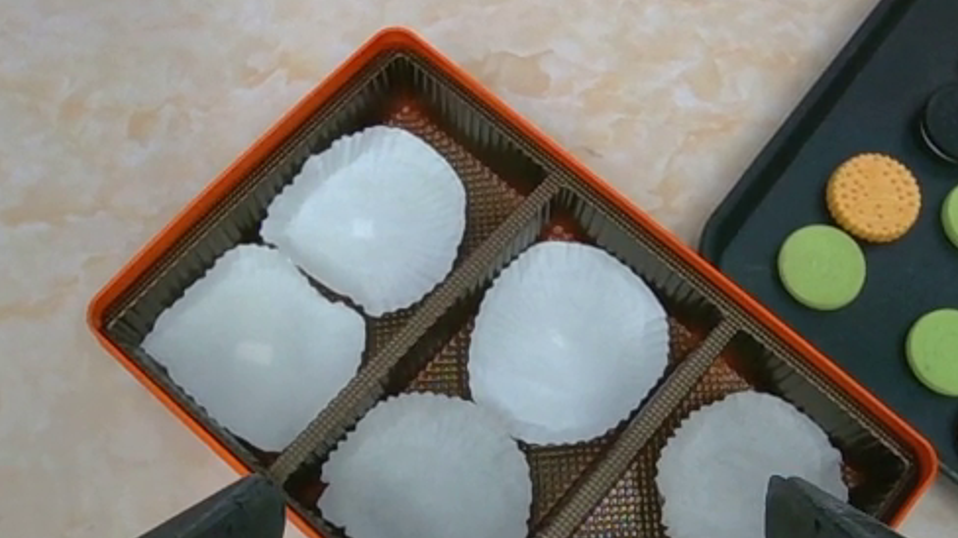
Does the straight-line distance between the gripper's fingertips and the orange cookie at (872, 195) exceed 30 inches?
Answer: Nope.
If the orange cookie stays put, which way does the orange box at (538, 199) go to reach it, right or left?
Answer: right
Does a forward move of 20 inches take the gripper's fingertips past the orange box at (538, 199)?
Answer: Yep.
